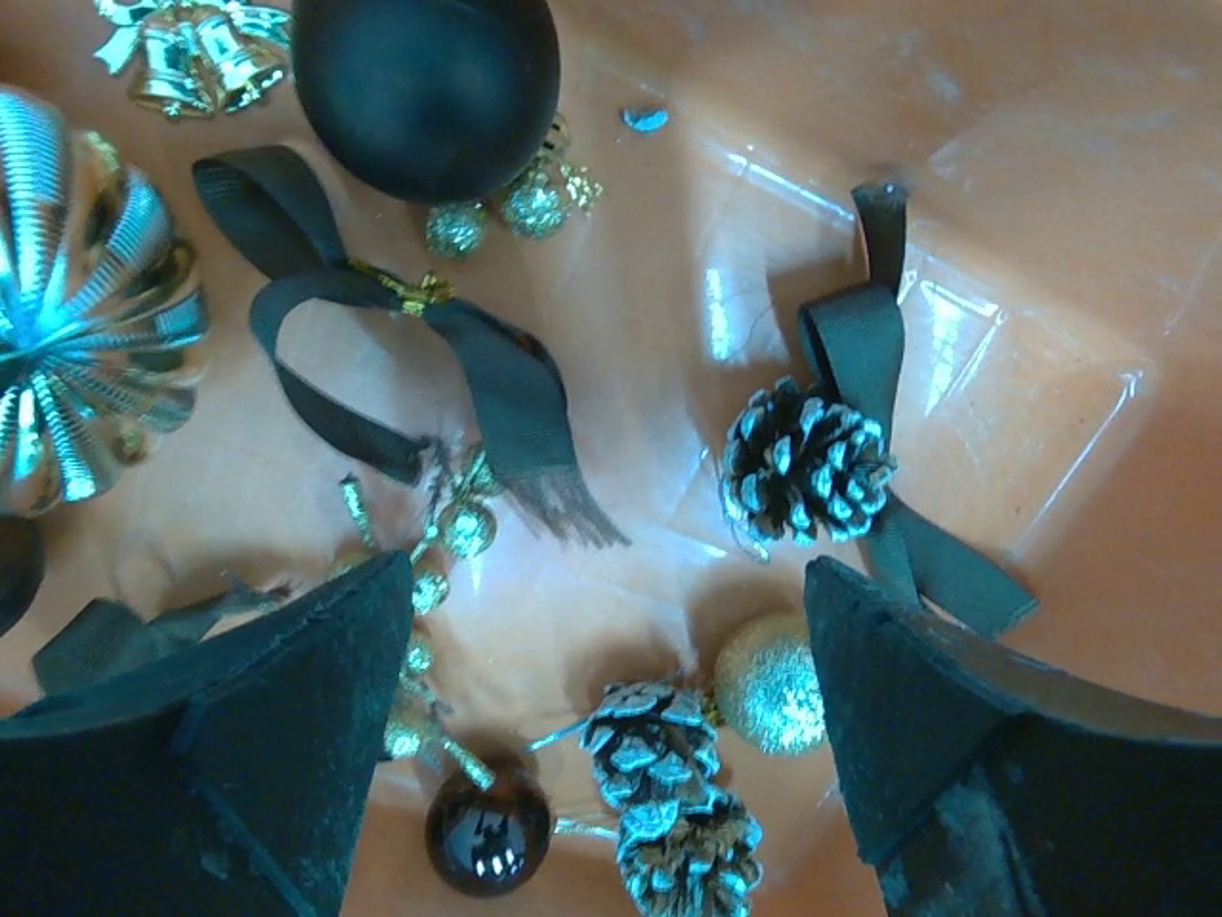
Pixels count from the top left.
If this photo were printed on clear film and viewed from the back, would the dark ball at (x=430, y=96) be on the left or right of the gold glitter ball at (x=766, y=682)?
Options: left | right
Answer: right
To protect a centred gripper from the pine cone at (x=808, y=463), on which side should a bumper pad go, right or left?
Options: right | left
Answer: right
Reading across the image the way English is read, which one comes earlier, the dark ball at (x=430, y=96) or the pine cone?
Options: the pine cone | the dark ball
Answer: the dark ball
Moving the dark ball at (x=430, y=96) and the gold glitter ball at (x=766, y=682) only sideways so that one eclipses the other as seen from the camera, which gets eclipsed, the dark ball at (x=430, y=96) or the gold glitter ball at (x=766, y=682)?
Options: the dark ball | the gold glitter ball
Answer: the gold glitter ball
With depth measured from the camera, does `depth(the gold glitter ball at (x=766, y=682)) > depth(the dark ball at (x=430, y=96))` hold?
Options: yes | no
Answer: yes
